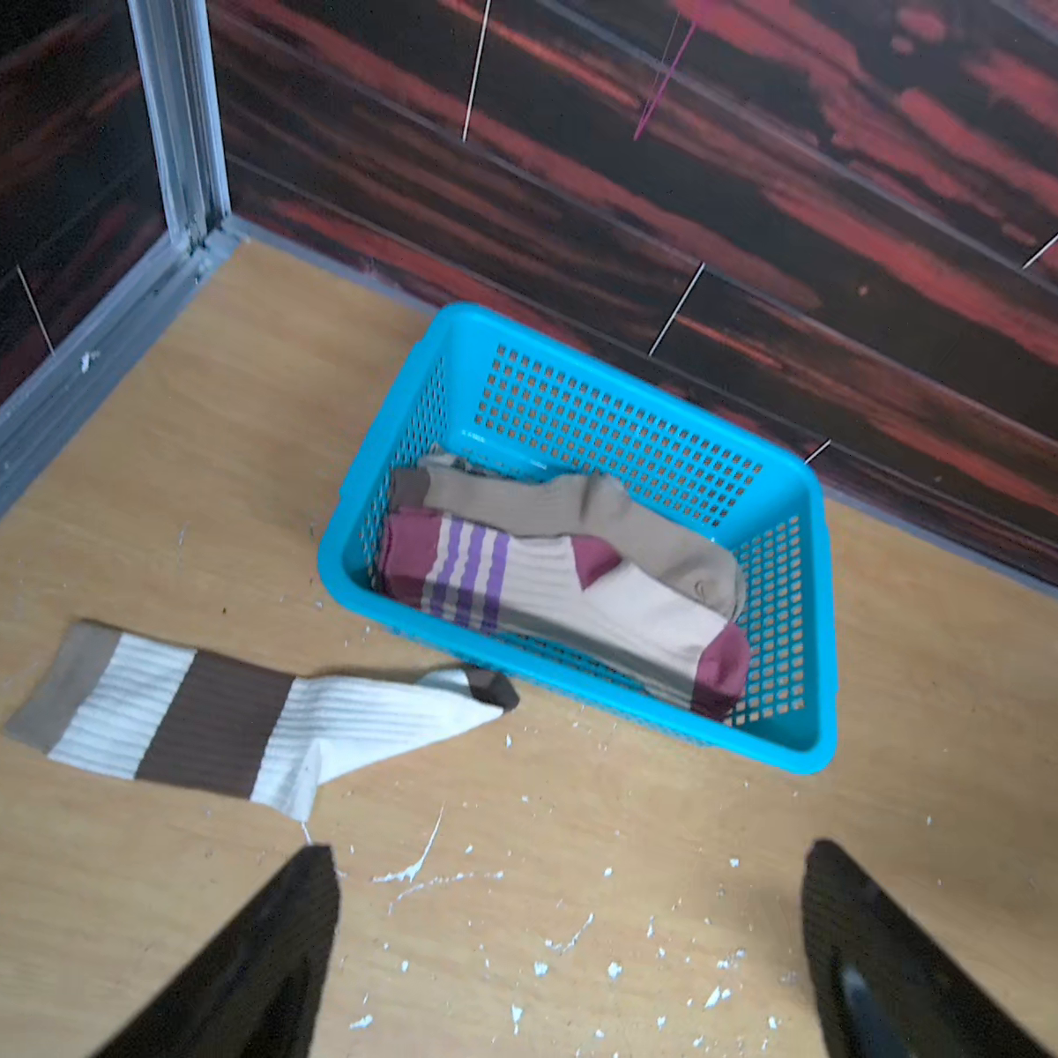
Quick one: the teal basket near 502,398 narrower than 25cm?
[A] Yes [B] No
[B]

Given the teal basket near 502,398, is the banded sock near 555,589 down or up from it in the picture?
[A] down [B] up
[A]

